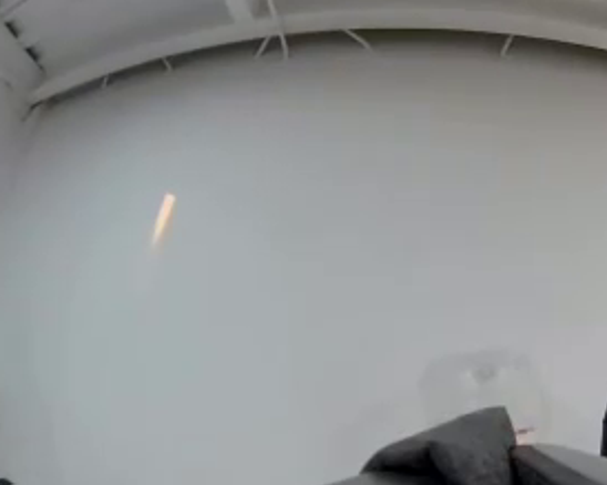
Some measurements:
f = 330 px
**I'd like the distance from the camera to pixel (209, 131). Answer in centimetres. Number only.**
153.2

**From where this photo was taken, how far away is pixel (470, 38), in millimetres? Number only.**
1327

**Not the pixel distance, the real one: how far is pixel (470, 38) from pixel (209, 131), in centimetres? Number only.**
121.7

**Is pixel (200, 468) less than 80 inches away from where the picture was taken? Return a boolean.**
true

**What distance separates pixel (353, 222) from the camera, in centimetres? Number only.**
108.6

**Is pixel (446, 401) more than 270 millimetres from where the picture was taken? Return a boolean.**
true

